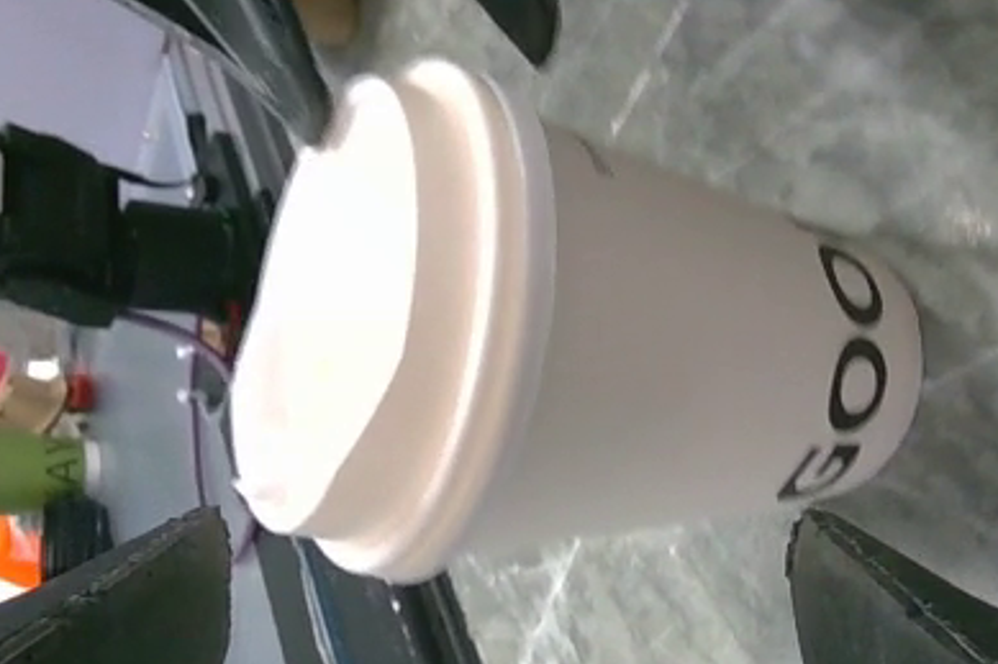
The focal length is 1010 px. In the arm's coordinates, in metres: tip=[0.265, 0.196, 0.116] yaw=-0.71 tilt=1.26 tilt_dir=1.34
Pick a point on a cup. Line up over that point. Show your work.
Cup: at (524, 337)
Spot straight below the gripper: (947, 534)
Error right in the picture ~ 0.008 m, after correcting for the viewing angle (in raw pixels, the point is left of the landing spot)
Error up in the picture ~ 0.028 m
Picture right, in the arm's axes = (cos(yaw), sin(yaw)) = (cos(-0.71), sin(-0.71)) = (0.758, -0.652)
Picture up, in the arm's axes = (-sin(yaw), cos(yaw)) = (0.652, 0.758)
Move = error right * picture right + error up * picture up = 0.008 * (0.758, -0.652) + 0.028 * (0.652, 0.758) = (0.024, 0.016) m
New position = tip + move = (0.265, 0.196) + (0.024, 0.016) = (0.289, 0.212) m
Distance to move = sqrt(0.024**2 + 0.016**2) = 0.029 m
Lined up before the move (within 0.02 m)? 0.029 >= 0.02, so no
